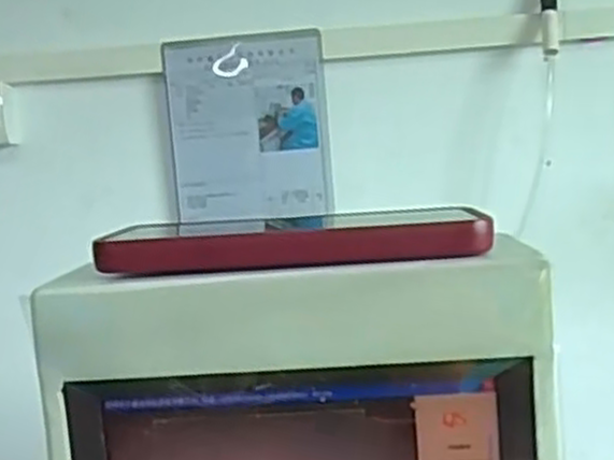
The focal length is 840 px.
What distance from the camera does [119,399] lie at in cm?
36.0

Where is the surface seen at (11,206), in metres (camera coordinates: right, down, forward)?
(-0.417, -0.033, 1.168)

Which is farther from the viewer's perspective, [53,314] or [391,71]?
[391,71]

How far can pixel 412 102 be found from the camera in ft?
3.741

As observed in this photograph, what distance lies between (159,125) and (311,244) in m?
0.824

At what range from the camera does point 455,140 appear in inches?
45.01

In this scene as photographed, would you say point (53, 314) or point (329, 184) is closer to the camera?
point (53, 314)

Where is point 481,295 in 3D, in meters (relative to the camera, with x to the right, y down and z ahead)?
(0.071, 0.026, 0.346)

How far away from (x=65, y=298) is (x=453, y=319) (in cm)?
16.3

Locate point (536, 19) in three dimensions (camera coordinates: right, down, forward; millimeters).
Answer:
(292, -269, 1089)

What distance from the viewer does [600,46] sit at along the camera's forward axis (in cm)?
109.4

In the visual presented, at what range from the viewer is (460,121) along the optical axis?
1.140 m

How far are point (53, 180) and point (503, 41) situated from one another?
64.1 cm

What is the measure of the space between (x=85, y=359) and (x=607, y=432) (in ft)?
3.156

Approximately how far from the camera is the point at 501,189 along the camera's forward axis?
1.131 m

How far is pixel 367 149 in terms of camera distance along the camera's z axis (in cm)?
114.9

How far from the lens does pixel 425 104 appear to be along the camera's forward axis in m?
1.140

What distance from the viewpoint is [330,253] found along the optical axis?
0.353 metres

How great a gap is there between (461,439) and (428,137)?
82.9 cm

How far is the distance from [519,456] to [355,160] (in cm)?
82.3

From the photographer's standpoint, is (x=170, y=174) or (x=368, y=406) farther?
(x=170, y=174)
